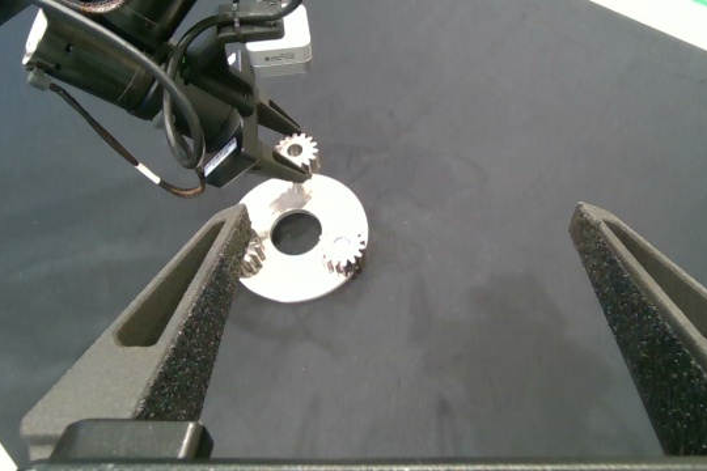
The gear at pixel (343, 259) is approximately 0.037 m in width.
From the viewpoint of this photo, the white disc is 0.391 m away.
